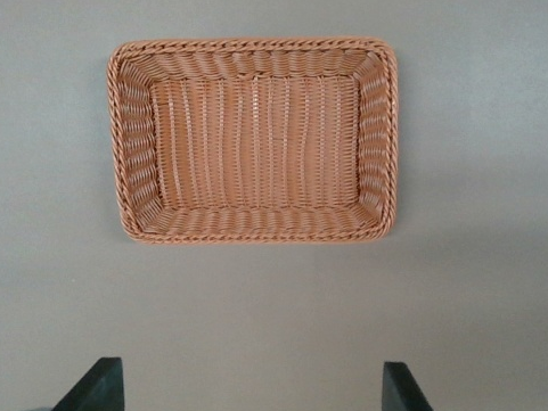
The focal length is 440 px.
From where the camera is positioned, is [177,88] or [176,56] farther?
[177,88]

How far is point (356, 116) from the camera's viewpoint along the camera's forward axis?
0.588 metres

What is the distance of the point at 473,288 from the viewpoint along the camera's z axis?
62.3 cm

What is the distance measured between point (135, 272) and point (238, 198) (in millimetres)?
185

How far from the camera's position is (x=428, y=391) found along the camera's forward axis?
0.646m

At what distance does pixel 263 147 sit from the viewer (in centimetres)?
59.7

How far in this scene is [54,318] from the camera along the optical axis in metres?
0.645

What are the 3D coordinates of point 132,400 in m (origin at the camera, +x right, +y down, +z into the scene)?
(-0.214, 0.296, 0.661)

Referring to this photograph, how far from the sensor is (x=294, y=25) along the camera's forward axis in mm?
578

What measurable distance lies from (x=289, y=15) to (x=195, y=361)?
502mm

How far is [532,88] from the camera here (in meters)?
0.582

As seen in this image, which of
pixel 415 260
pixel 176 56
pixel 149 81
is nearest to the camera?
pixel 176 56

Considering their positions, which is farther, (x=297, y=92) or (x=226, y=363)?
(x=226, y=363)

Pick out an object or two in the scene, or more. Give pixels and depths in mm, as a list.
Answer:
- brown basket (255, 47): 524 mm

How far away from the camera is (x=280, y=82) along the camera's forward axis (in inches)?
22.97

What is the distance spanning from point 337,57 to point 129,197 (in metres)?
0.311

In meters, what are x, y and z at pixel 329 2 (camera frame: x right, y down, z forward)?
(0.072, -0.261, 0.573)

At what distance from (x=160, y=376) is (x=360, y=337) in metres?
0.304
